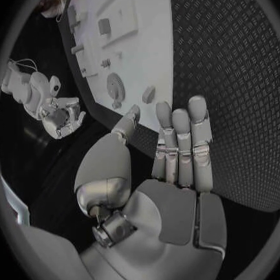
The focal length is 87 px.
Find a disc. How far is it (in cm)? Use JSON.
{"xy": [115, 89], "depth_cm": 18.0}
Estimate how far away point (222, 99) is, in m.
0.088
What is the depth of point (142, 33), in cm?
9.6
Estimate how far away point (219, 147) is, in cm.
12.1
